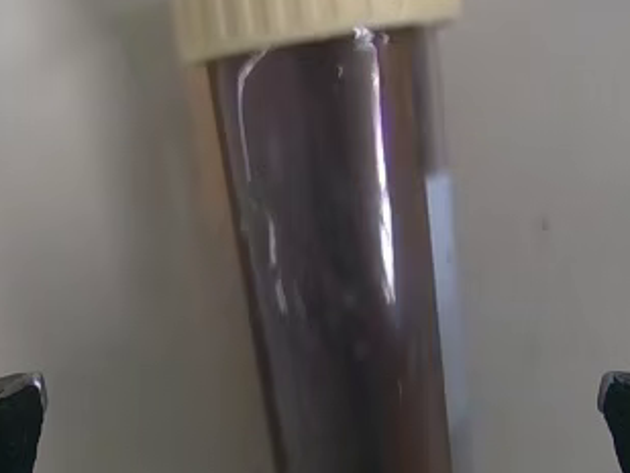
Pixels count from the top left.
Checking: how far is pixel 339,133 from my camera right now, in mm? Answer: 98 millimetres
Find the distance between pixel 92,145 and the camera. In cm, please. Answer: 11.7 centimetres
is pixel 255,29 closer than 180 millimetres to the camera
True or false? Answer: true
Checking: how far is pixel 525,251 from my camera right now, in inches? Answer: 5.0 inches
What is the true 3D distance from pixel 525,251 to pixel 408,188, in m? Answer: 0.031 metres
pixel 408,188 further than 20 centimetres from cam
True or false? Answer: false
